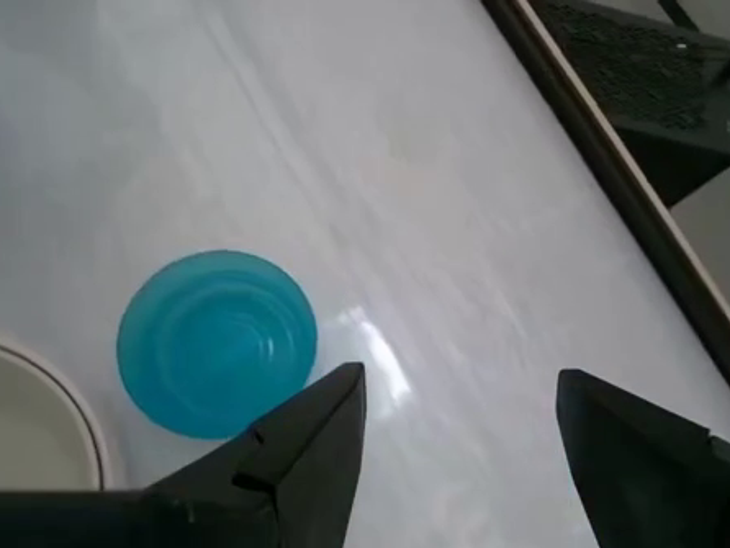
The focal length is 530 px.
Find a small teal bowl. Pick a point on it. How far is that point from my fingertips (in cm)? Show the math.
Where the fingertips would meet: at (466, 387), depth ~ 10.9 cm
Small teal bowl: at (218, 342), depth ~ 36.3 cm
Forward = object depth - fingertip depth = 36.3 - 10.9 = 25.4 cm
Right of the fingertips ~ -14.5 cm
Down from the fingertips ~ 1.3 cm
Straight-line distance = sqrt(forward**2 + right**2 + down**2) = sqrt(25.4**2 + (-14.5)**2 + 1.3**2) = 29.3 cm
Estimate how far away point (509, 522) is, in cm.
36.6
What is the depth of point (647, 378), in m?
0.415
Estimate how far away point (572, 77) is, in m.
0.475
